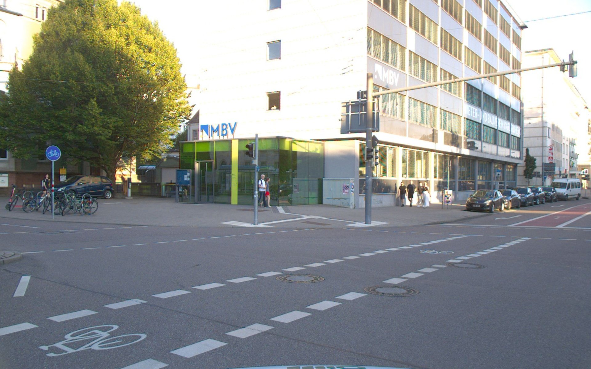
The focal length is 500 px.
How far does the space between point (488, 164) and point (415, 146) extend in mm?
22557

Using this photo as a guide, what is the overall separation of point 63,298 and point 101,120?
1156 inches

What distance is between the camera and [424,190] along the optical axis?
3462 cm

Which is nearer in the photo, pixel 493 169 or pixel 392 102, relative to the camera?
pixel 392 102

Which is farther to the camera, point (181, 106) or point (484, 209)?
point (181, 106)

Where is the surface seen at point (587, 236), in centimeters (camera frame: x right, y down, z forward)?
(923, 168, 1596)

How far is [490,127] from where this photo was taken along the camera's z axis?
52.3 m

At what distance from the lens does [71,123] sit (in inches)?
1305

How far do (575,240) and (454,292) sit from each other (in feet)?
31.1

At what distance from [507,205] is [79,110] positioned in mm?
31608

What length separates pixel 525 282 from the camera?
7876mm

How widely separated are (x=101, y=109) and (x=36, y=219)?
13.9 m

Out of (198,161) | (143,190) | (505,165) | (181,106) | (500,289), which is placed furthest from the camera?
(505,165)

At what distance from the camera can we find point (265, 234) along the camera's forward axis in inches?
632

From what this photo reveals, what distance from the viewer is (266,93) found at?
34.6 metres

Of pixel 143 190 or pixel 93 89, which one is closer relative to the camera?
pixel 93 89

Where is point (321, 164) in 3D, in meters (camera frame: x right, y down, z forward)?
(1.35, -1.07, 32.38)

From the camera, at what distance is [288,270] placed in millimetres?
8717

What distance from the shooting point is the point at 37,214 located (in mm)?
23022

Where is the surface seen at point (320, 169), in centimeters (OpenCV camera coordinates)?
(134, -76, 3234)

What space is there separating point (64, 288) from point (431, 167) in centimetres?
3790

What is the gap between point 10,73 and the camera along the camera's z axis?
37834 mm

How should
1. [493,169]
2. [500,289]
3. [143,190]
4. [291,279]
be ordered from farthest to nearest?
[493,169]
[143,190]
[291,279]
[500,289]
